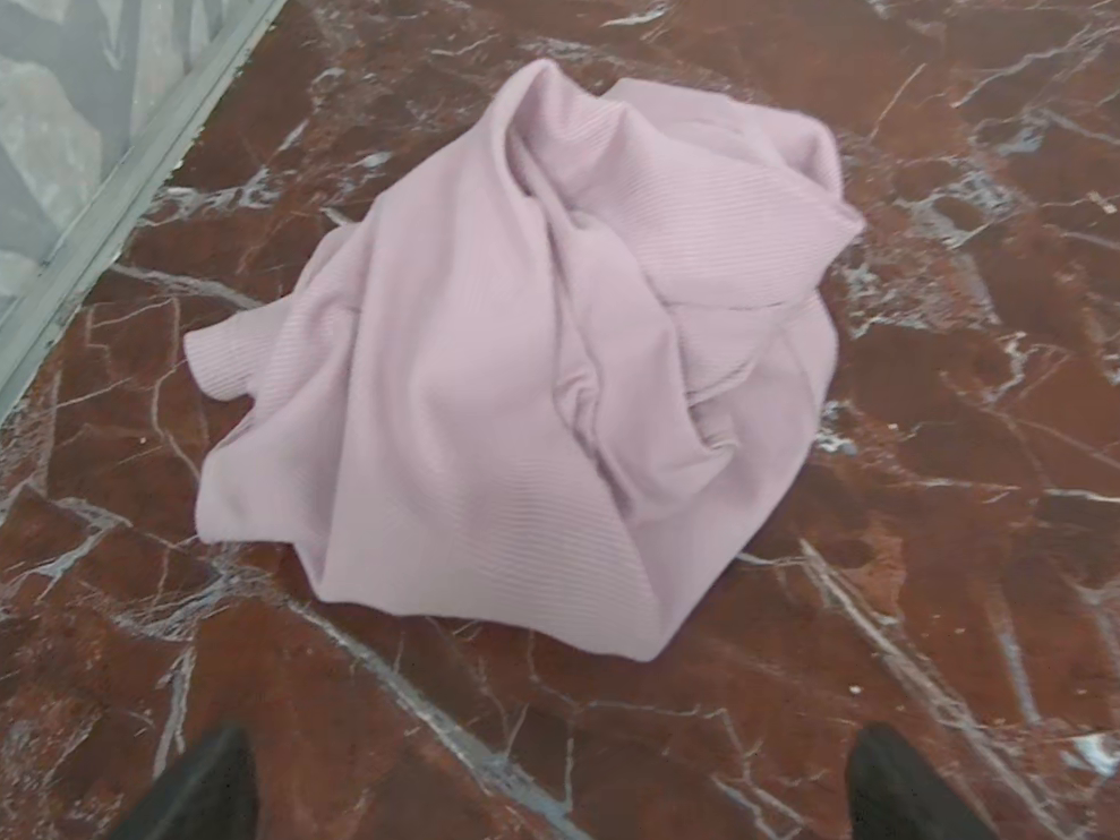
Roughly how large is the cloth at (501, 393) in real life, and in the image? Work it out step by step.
Real size ≈ 15.4 cm
Edge pixels: (458, 616), (563, 73)
Size in pixels = √((563 - 458)² + (616 - 73)²) = 553 px
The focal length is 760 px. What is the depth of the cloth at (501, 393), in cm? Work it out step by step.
Depth = focal length × real size / size in pixels = 760 × 15.4 / 553 = 21.2 cm
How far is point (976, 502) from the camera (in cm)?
25.2
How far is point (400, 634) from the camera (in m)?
0.238
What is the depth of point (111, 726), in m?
0.227
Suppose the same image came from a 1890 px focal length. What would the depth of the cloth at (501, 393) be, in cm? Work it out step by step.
Depth = focal length × real size / size in pixels = 1890 × 15.4 / 553 = 52.6 cm
